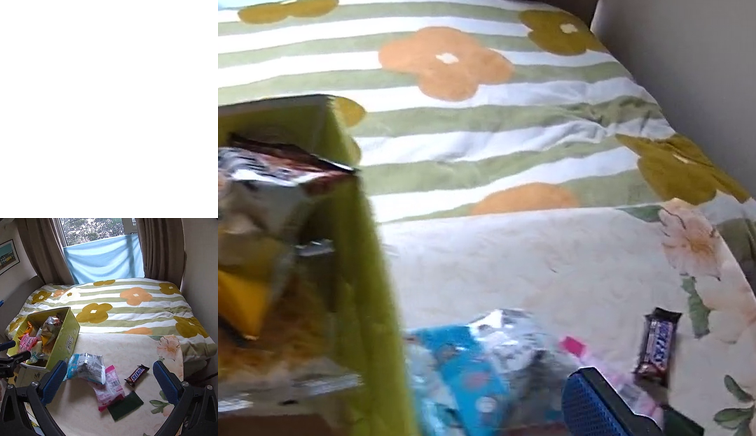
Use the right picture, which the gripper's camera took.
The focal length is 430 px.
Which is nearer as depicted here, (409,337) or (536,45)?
(409,337)

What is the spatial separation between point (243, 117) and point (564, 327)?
1.011ft

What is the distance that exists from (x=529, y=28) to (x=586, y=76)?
0.238 metres

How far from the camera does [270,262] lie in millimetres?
220

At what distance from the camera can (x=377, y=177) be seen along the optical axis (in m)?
0.670

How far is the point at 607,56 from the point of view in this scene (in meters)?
1.048

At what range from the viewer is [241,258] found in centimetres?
20.4

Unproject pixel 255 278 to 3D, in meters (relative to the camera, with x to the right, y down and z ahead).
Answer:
(-0.125, 0.033, 0.209)

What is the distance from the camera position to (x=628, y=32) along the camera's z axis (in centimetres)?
123.4

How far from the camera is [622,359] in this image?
1.153ft

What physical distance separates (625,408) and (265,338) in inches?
8.53

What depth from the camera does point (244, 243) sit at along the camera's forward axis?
205 mm

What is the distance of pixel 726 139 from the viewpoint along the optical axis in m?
0.950

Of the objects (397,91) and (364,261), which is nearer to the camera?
(364,261)

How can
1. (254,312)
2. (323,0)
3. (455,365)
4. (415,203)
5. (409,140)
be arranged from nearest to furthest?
(254,312), (455,365), (415,203), (409,140), (323,0)

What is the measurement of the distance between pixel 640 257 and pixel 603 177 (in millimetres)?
296

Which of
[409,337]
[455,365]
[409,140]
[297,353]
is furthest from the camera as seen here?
[409,140]

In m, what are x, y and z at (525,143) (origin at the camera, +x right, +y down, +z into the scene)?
(0.075, -0.140, 0.804)

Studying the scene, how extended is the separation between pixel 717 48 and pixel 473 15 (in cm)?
64.8

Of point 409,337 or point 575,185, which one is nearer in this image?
point 409,337

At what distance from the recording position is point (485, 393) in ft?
0.791

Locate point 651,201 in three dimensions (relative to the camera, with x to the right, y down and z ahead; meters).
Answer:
(0.279, -0.029, 0.690)

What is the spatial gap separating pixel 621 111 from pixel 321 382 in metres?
0.864
